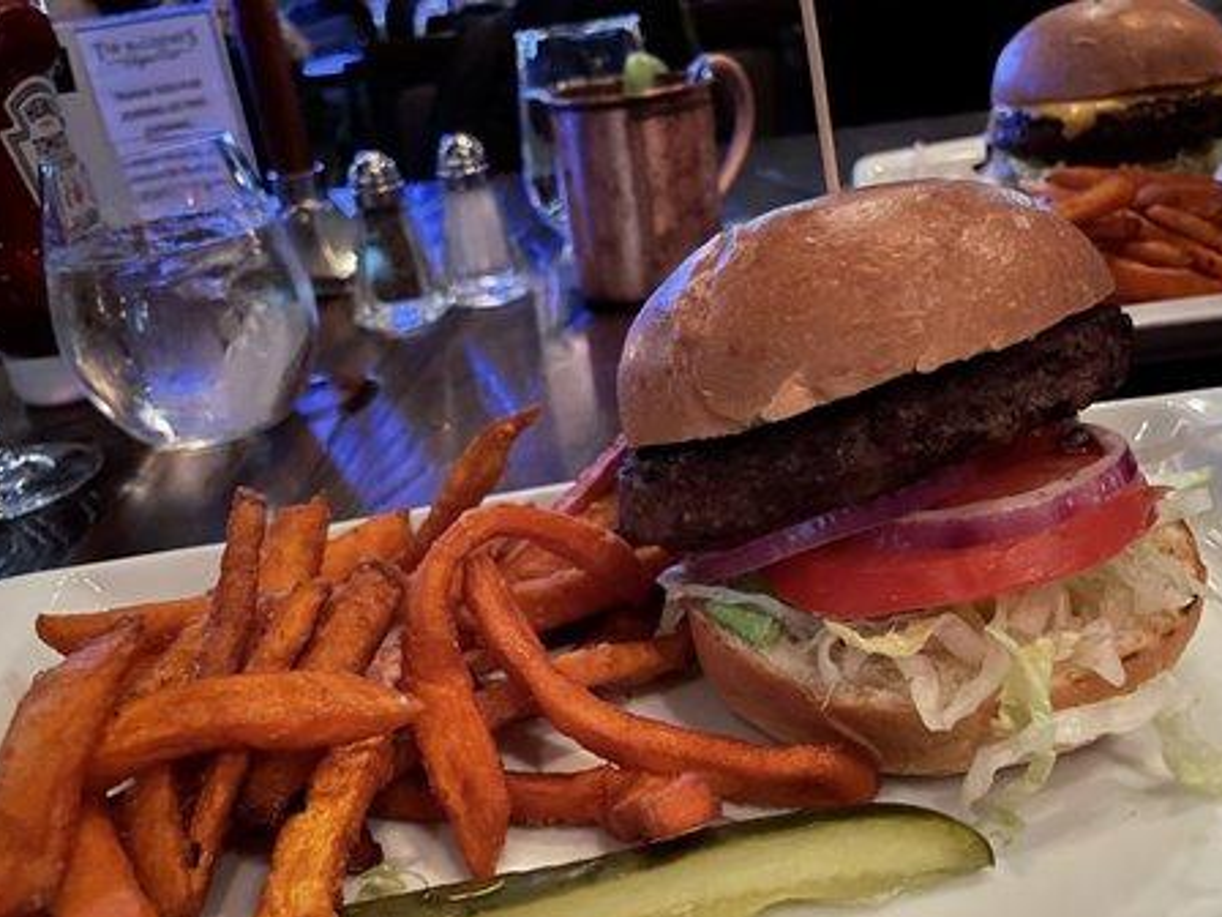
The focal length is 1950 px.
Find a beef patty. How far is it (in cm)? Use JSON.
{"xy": [866, 438], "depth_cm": 36.8}
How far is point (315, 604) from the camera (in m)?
0.385
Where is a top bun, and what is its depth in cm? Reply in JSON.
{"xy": [844, 301], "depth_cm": 36.8}
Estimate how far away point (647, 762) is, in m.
0.367
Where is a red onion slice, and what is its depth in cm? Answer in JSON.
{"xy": [926, 519], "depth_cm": 37.3}
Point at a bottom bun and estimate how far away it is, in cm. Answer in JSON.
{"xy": [896, 710], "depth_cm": 36.4}
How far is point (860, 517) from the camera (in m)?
0.377
